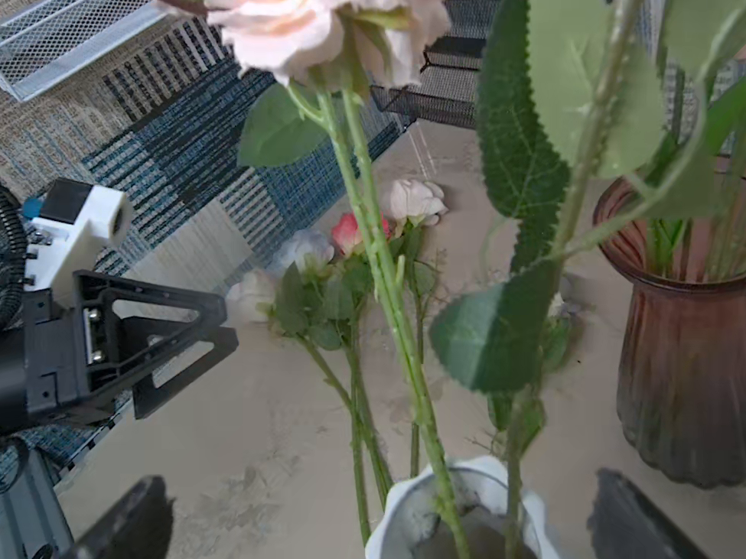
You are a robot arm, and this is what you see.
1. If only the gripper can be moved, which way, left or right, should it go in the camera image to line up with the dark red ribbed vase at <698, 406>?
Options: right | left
right
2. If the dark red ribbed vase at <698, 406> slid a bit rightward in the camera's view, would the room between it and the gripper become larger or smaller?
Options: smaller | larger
larger
